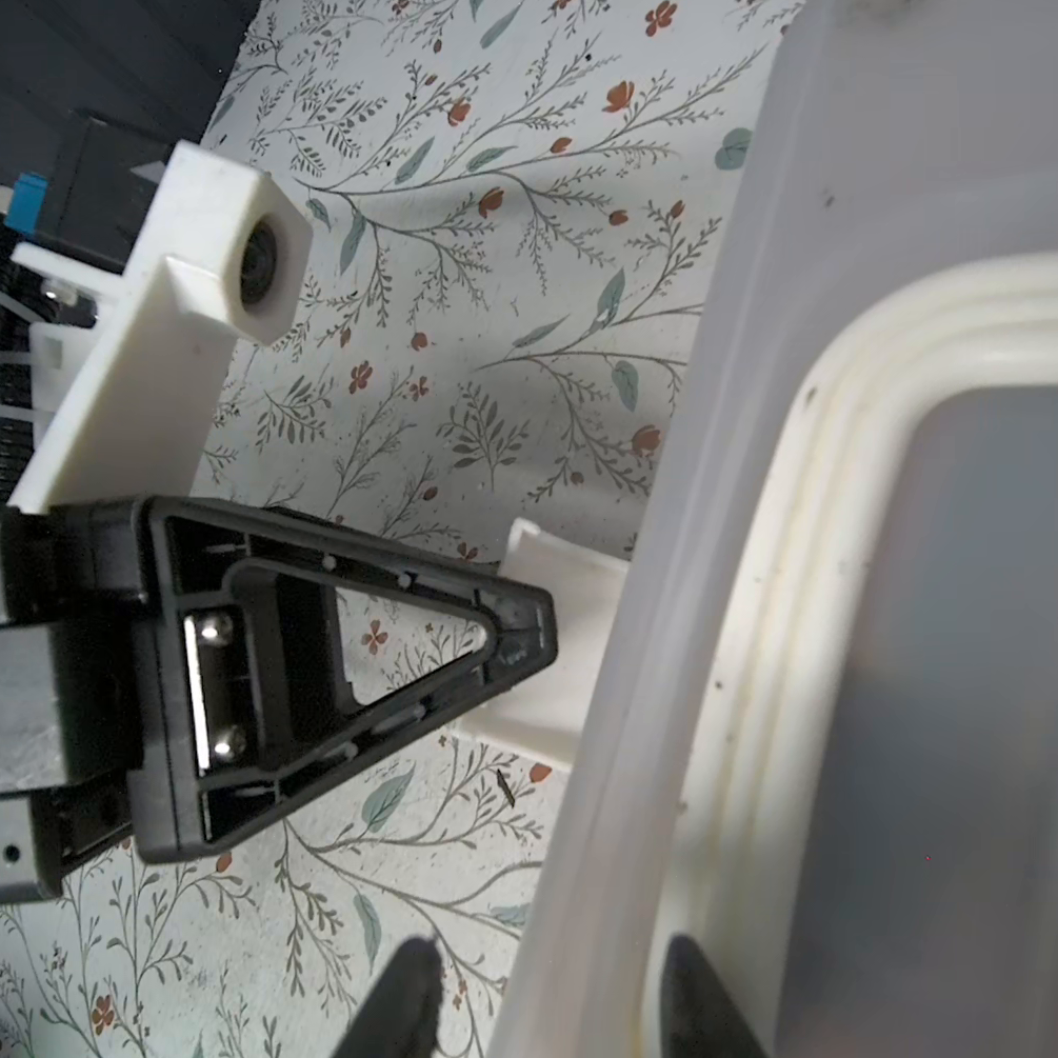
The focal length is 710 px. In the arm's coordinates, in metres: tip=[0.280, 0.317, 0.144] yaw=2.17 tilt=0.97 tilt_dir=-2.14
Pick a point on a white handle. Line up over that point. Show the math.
White handle: at (835, 452)
Spot straight below the gripper: (585, 970)
Error right in the picture ~ 0.046 m
Error up in the picture ~ 0.063 m
Picture right, in the arm's axes = (cos(yaw), sin(yaw)) = (cos(2.17), sin(2.17)) = (-0.564, 0.826)
Picture up, in the arm's axes = (-sin(yaw), cos(yaw)) = (-0.826, -0.564)
Move = error right * picture right + error up * picture up = 0.046 * (-0.564, 0.826) + 0.063 * (-0.826, -0.564) = (-0.078, 0.002) m
Target = tip + move = (0.280, 0.317) + (-0.078, 0.002) = (0.202, 0.319) m
Distance to move = sqrt((-0.078)**2 + 0.002**2) = 0.078 m
Lined up already (within 0.02 m)? 0.078 >= 0.02, so no
